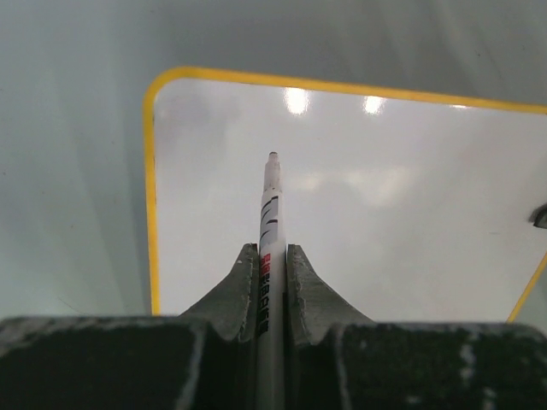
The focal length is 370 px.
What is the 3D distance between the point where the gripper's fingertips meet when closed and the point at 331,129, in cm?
12.4

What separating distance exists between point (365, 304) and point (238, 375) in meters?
0.290

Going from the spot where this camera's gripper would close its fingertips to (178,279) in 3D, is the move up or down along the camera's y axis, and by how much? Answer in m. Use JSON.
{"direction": "down", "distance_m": 0.039}

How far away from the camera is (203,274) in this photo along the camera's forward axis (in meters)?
0.289

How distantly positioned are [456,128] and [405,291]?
5.86 inches

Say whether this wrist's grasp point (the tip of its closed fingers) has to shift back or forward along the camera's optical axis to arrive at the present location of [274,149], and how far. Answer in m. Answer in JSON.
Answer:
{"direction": "forward", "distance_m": 0.098}

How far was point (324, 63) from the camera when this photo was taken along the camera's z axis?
1.630 ft

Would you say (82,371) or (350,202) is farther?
(350,202)

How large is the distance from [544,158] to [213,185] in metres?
0.253

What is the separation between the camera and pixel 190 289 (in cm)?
29.4

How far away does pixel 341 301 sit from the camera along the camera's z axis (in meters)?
0.085

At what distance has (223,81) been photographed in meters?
0.223

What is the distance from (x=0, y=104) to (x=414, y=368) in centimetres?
48.6

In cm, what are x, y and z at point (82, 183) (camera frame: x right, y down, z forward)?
(-20.1, -2.3, 38.9)

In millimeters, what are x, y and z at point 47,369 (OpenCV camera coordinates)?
(-20, 14, 32)

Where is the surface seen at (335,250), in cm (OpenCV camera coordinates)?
(4.9, 3.6, 29.3)

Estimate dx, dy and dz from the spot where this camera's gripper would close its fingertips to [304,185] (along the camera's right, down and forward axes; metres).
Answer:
(0.021, -0.033, 0.114)

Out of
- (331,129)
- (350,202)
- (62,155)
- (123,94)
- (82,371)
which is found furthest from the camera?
(123,94)

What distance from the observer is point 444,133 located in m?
0.257

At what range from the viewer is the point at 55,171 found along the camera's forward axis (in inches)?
15.21

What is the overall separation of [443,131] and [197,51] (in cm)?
32.8

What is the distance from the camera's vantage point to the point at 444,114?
25.0 cm

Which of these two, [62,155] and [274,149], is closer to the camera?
[274,149]

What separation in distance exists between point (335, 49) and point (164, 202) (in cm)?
36.8

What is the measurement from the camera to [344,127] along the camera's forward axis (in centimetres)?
24.5

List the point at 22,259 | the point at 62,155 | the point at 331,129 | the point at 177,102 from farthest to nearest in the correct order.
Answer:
the point at 62,155 > the point at 22,259 > the point at 331,129 > the point at 177,102
